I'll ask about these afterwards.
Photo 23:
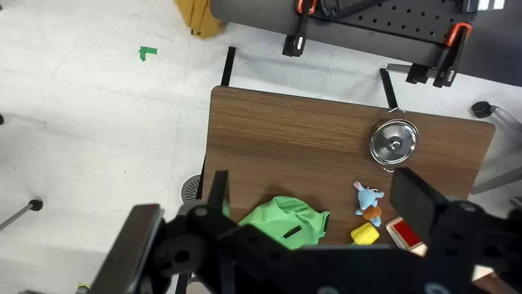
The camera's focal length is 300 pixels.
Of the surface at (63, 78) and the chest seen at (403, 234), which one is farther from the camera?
The surface at (63, 78)
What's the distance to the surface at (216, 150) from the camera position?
71.3 cm
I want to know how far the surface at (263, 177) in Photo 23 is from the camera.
73.7 cm
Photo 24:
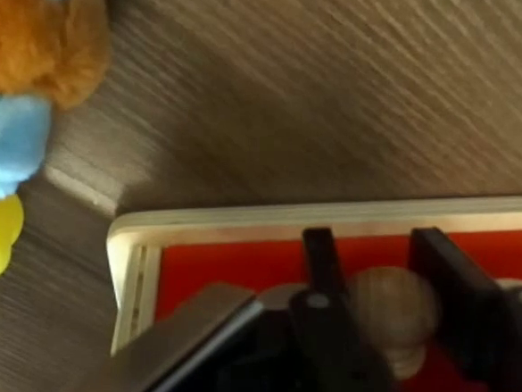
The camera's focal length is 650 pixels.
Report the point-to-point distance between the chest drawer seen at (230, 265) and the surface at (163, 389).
9.0 cm
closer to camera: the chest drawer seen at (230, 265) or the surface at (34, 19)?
The surface at (34, 19)
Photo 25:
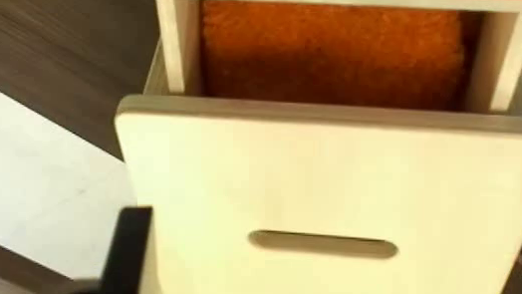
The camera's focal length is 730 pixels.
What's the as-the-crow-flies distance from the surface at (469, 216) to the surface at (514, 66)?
6.2 cm
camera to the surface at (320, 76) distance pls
26.3 cm
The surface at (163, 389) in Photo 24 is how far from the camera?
9.9 cm
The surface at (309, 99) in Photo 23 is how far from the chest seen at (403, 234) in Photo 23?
40.2 cm
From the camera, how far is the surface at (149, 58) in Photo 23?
137.6 cm
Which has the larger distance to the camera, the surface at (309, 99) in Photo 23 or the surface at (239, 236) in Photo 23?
The surface at (309, 99) in Photo 23
